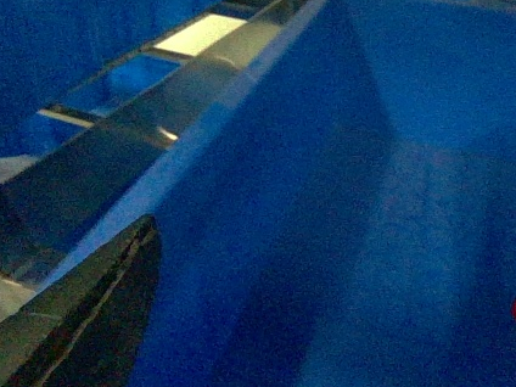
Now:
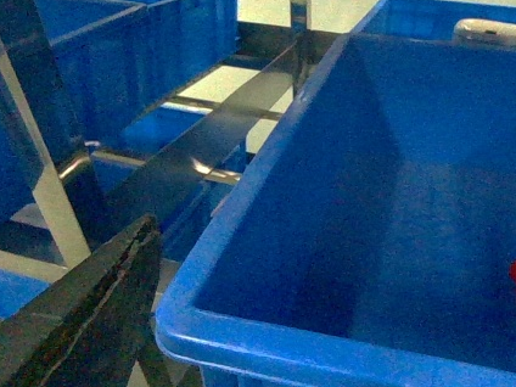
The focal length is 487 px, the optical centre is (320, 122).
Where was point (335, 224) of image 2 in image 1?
[301, 223]
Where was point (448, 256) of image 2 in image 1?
[437, 274]
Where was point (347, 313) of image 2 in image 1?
[298, 350]
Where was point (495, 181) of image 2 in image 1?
[506, 175]
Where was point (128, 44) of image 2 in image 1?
out of view
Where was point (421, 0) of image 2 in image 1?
out of view
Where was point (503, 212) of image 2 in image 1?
[511, 216]
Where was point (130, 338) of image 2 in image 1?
on the gripper
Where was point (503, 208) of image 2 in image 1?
[512, 211]
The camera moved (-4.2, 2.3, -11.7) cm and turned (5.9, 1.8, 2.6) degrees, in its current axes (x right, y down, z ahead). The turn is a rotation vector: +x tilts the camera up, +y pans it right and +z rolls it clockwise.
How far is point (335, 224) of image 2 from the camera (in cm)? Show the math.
Match in image 1: (301, 223)
Lens distortion: small
Without the rotation = (301, 223) rotated by (-5.9, -1.8, -2.6) degrees = (291, 278)
Shift in y = 278 - 224 = 54 px
Pixels from centre = 278 - 122 = 156 px
Depth = (focal length * move down - pixels from centre * move ahead) / shift = (487 * 2.3 - 156 * (-11.7)) / 54 = (1120.1 - (-1825.2)) / 54 = 2945.3 / 54 = 54.5 cm
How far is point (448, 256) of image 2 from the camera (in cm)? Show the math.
Match in image 1: (437, 274)
Lens distortion: small
Without the rotation = (437, 274) rotated by (-5.9, -1.8, -2.6) degrees = (433, 324)
Shift in y = 324 - 256 = 68 px
Pixels from centre = 324 - 122 = 202 px
Depth = (focal length * move down - pixels from centre * move ahead) / shift = (487 * 2.3 - 202 * (-11.7)) / 68 = (1120.1 - (-2363.4)) / 68 = 3483.5 / 68 = 51.2 cm
